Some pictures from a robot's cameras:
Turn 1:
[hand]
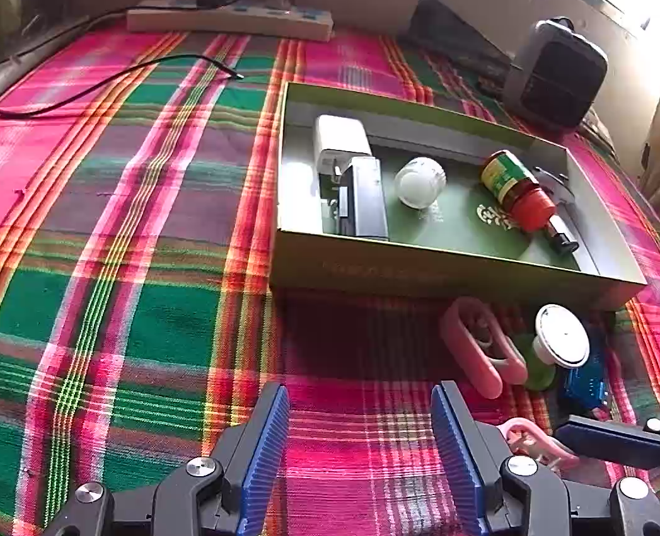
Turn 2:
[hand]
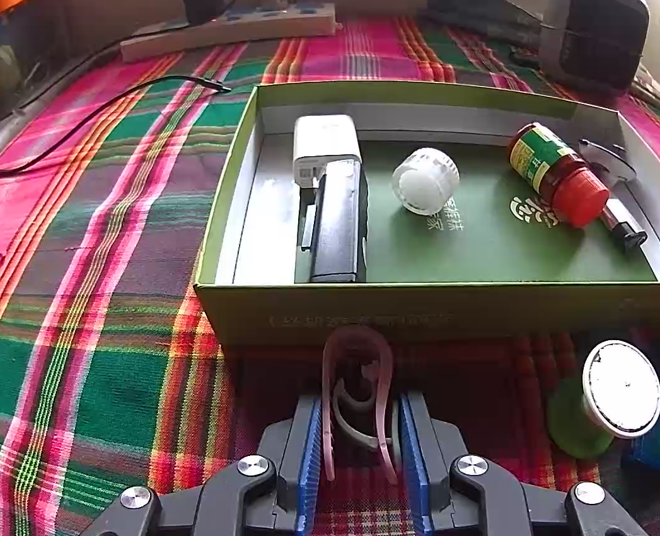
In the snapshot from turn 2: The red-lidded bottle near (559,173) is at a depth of 16.4 centimeters.
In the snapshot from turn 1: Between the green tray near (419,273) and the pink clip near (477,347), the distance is 4.2 centimeters.
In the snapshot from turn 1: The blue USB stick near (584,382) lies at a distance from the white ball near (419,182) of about 14.4 centimeters.
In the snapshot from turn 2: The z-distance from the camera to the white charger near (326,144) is 18.2 centimeters.
